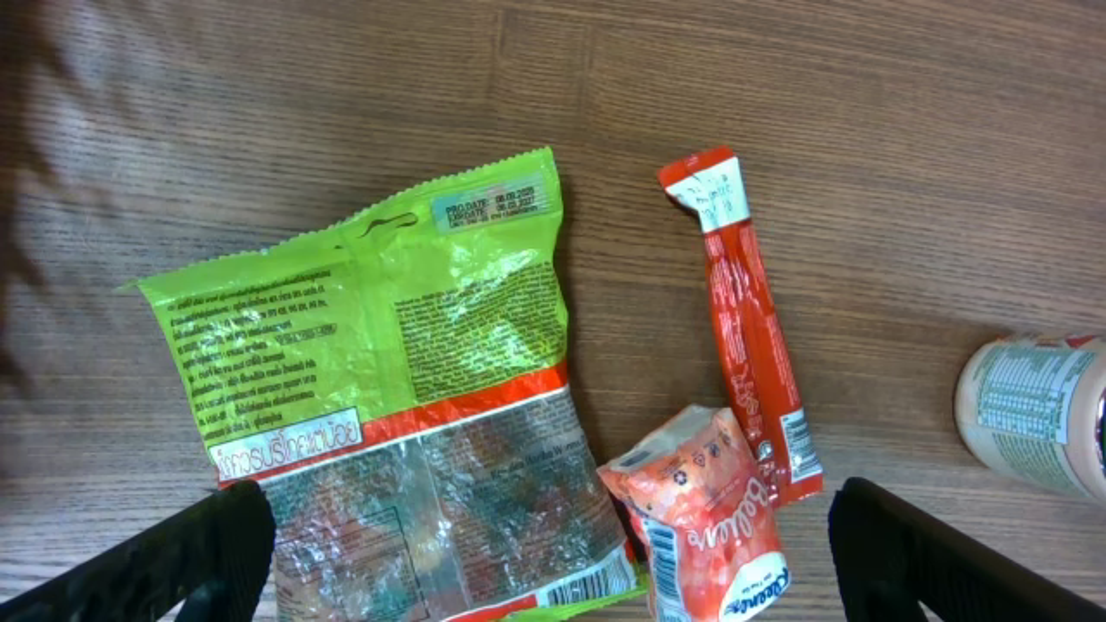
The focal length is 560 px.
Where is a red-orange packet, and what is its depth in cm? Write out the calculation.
Location: (700, 180)
Opposite edges: (694, 156), (803, 497)
Span in pixels = √((803 - 694)² + (497 - 156)²) = 358 px
Actual span ≈ 15.2 cm
Distance from the camera = focal length · actual span / span in pixels = 560 · 15.2 / 358 = 23.8 cm
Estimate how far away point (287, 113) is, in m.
0.209
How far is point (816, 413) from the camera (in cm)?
24.6
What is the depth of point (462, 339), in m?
0.195
